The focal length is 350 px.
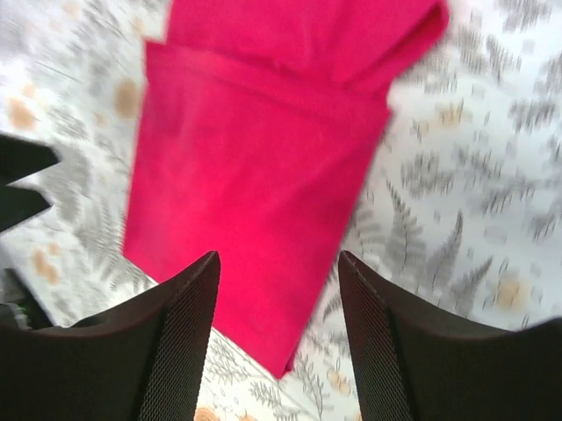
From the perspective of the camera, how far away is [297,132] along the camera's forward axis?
0.226 m

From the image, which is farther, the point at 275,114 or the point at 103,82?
the point at 103,82

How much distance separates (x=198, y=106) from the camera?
26.8cm

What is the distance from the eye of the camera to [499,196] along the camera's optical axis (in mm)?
174

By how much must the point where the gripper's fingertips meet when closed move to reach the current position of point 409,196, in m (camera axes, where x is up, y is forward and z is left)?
(0.030, 0.049, -0.075)

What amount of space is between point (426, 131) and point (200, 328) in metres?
0.156

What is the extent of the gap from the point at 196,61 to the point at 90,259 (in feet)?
0.906

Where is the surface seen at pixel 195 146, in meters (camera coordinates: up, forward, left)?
(0.055, 0.277, 0.069)

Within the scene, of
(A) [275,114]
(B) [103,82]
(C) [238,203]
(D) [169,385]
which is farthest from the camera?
(B) [103,82]

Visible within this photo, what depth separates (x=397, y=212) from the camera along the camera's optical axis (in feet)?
0.666

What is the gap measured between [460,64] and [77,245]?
0.439 m

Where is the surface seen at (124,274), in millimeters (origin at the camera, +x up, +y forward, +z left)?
(-65, 369, 169)

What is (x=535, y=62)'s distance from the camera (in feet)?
0.531

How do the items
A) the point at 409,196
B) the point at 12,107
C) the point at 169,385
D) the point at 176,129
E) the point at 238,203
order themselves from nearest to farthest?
the point at 169,385, the point at 409,196, the point at 238,203, the point at 176,129, the point at 12,107

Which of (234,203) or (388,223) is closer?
(388,223)

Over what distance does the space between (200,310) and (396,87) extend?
16.4 cm

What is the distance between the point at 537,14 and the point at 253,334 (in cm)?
25.6

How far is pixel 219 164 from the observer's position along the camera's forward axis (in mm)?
264

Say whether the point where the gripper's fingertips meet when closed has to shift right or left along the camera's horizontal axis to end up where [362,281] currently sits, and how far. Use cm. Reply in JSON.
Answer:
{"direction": "right", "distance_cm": 2.6}

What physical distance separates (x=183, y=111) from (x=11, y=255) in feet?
1.547

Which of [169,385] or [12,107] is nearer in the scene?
[169,385]

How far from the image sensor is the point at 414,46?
7.21 inches

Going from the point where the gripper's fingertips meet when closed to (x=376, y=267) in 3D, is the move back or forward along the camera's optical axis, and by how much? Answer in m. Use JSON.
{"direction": "forward", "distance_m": 0.063}

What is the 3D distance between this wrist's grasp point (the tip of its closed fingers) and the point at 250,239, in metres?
0.107

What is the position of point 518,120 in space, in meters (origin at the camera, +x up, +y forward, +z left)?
(0.046, 0.167, -0.116)

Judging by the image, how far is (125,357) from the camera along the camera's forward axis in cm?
6.1

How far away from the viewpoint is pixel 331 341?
23.4cm
